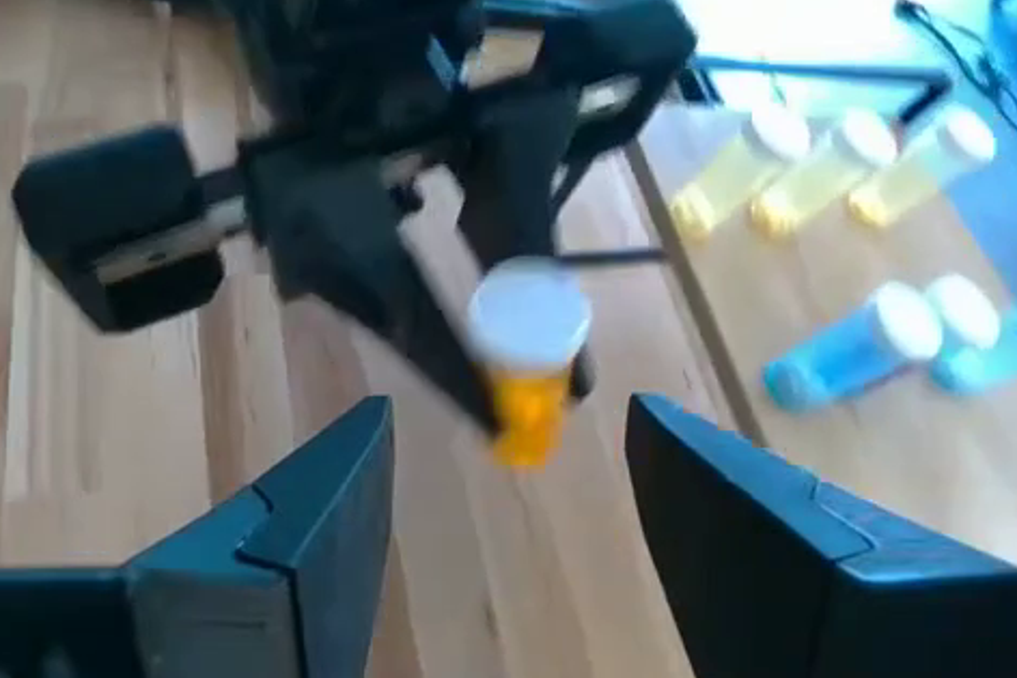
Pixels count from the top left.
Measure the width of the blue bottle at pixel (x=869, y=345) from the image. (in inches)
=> About 1.0 in.
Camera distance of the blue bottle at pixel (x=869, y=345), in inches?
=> The camera is 9.5 in from the blue bottle at pixel (x=869, y=345).
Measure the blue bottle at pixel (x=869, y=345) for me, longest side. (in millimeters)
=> close to 65 mm
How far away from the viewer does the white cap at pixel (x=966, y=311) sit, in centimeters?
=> The white cap at pixel (x=966, y=311) sits about 24.7 cm away.
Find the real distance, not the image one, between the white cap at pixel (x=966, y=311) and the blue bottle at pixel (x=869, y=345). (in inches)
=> Around 1.6 in.
